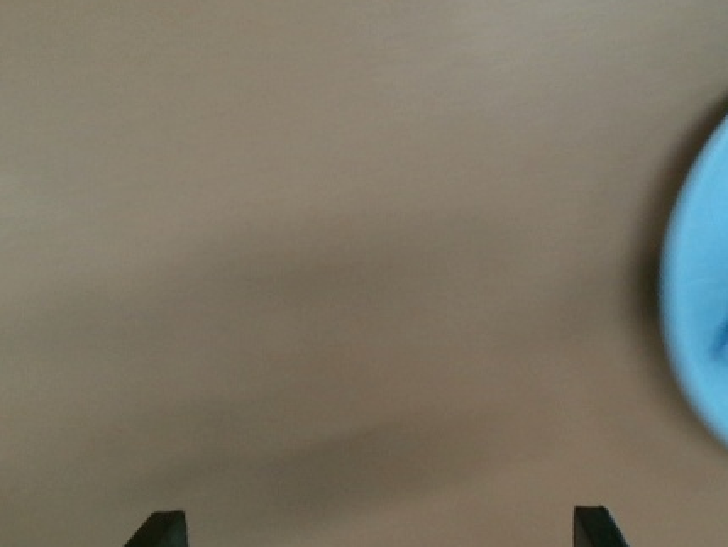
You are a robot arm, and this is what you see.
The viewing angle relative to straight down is 13°.
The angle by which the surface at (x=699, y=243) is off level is 30°.
